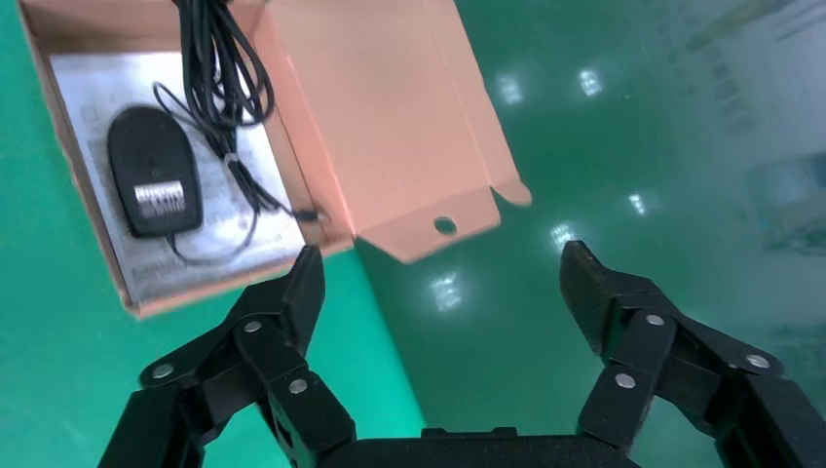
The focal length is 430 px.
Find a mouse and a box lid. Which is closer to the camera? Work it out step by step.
Mouse: at (151, 171), depth: about 32.6 cm
Box lid: at (380, 107), depth: about 42.3 cm
Compare the depths: 32.6 < 42.3
Closer: mouse
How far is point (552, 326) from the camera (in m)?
0.603
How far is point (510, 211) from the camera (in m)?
0.604
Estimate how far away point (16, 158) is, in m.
0.308
